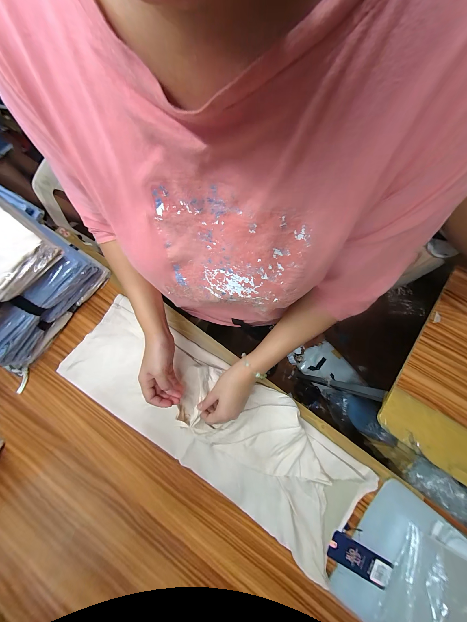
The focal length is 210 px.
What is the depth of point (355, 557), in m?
0.388
